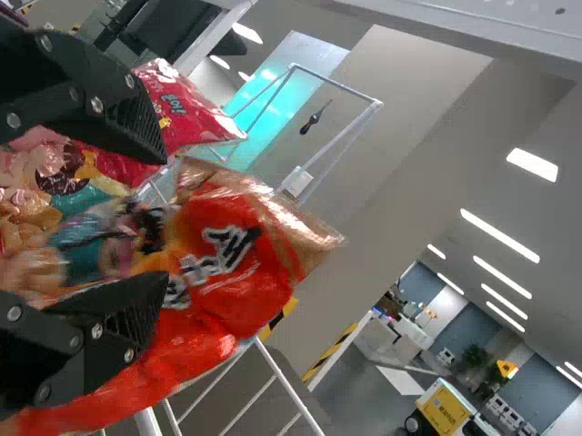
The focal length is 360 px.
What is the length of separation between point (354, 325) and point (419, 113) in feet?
3.860

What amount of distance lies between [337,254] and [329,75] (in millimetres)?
951

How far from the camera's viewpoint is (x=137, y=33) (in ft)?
4.657

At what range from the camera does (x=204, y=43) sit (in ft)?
1.384

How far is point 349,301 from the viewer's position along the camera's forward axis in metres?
1.767

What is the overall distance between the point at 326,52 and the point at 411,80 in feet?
2.056

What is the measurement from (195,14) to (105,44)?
1.247ft

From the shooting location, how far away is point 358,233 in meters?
1.480

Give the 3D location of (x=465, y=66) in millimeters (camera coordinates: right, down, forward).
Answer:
(676, -596, 1414)

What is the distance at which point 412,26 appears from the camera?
0.274 metres

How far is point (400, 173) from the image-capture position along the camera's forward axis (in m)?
1.426

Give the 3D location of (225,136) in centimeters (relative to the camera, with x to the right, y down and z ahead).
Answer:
(-6.5, -7.3, 33.1)

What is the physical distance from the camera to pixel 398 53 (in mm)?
1627

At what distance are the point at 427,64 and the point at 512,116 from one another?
1.792 ft

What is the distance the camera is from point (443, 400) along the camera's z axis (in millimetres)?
3778

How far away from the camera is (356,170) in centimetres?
147.8

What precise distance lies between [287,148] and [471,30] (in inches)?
59.99

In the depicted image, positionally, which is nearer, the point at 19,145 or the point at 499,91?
the point at 19,145

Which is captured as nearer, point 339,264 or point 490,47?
point 490,47

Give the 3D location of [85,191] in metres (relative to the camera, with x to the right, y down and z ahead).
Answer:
(-0.175, -0.021, 0.298)

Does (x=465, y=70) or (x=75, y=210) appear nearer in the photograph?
(x=75, y=210)
